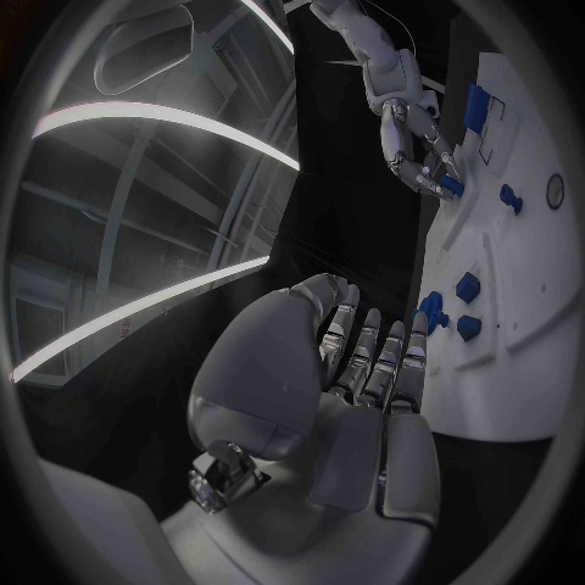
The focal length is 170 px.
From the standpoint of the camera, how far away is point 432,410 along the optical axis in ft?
0.37

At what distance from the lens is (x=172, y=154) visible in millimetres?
1489

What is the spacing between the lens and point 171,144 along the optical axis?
1420mm

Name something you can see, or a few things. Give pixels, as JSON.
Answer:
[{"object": "board", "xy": [512, 354]}]

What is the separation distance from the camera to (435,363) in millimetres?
139

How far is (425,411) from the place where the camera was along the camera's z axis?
0.401 ft
